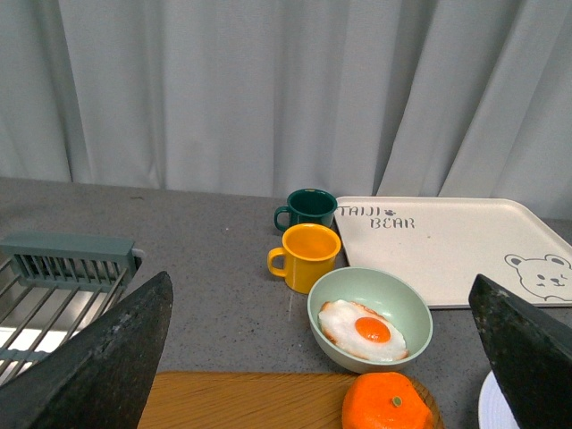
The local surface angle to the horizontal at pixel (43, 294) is 5 degrees.
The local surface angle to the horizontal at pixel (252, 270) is 0 degrees.
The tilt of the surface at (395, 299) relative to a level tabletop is 65 degrees.
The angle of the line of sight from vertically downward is 58 degrees.
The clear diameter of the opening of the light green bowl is 12.2cm.
